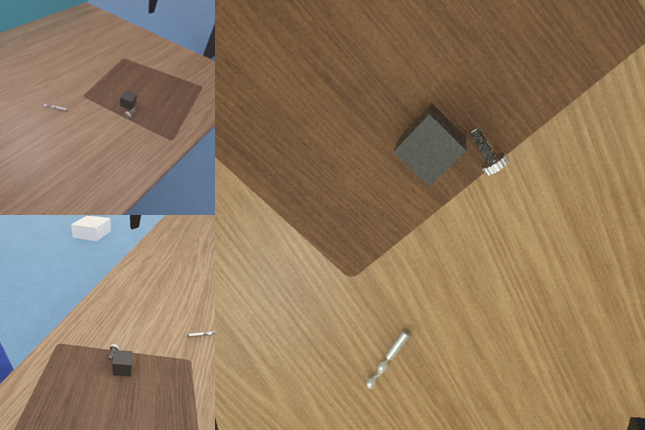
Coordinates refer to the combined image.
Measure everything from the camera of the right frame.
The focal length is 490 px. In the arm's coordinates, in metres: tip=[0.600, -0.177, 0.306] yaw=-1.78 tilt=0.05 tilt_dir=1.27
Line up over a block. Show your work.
Block: pixel (431, 144)
Where the gripper would land: (446, 117)
Offset right in the picture ≈ -0.012 m
Offset up in the picture ≈ -0.013 m
Picture right, in the arm's axes = (cos(yaw), sin(yaw)) = (cos(-1.78), sin(-1.78)) = (-0.208, -0.978)
Picture up, in the arm's axes = (-sin(yaw), cos(yaw)) = (0.978, -0.208)
Move = offset right × picture right + offset up × picture up = -0.012 × (-0.208, -0.978) + (-0.013) × (0.978, -0.208) = (-0.010, 0.014) m
New position = tip + move = (0.600, -0.177) + (-0.010, 0.014) = (0.590, -0.163) m
Length of the move = √((-0.010)² + 0.014²) = 0.017 m
Lined up before moving (within 0.02 m)? 0.017 < 0.02, so yes
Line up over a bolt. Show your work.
Bolt: pixel (489, 153)
Where the gripper would land: (446, 117)
Offset right in the picture ≈ 0.038 m
Offset up in the picture ≈ -0.027 m
Picture right, in the arm's axes = (cos(yaw), sin(yaw)) = (cos(-1.78), sin(-1.78)) = (-0.208, -0.978)
Picture up, in the arm's axes = (-sin(yaw), cos(yaw)) = (0.978, -0.208)
Move = offset right × picture right + offset up × picture up = 0.038 × (-0.208, -0.978) + (-0.027) × (0.978, -0.208) = (-0.034, -0.032) m
New position = tip + move = (0.600, -0.177) + (-0.034, -0.032) = (0.566, -0.209) m
Length of the move = √((-0.034)² + (-0.032)²) = 0.047 m
Lined up before moving (within 0.02 m)? 0.047 ≥ 0.02, so no
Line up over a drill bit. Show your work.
Drill bit: pixel (389, 355)
Where the gripper would land: (446, 117)
Offset right in the picture ≈ -0.054 m
Offset up in the picture ≈ -0.262 m
Picture right, in the arm's axes = (cos(yaw), sin(yaw)) = (cos(-1.78), sin(-1.78)) = (-0.208, -0.978)
Picture up, in the arm's axes = (-sin(yaw), cos(yaw)) = (0.978, -0.208)
Move = offset right × picture right + offset up × picture up = -0.054 × (-0.208, -0.978) + (-0.262) × (0.978, -0.208) = (-0.245, 0.107) m
New position = tip + move = (0.600, -0.177) + (-0.245, 0.107) = (0.355, -0.070) m
Length of the move = √((-0.245)² + 0.107²) = 0.267 m
Lined up before moving (within 0.02 m)? 0.267 ≥ 0.02, so no
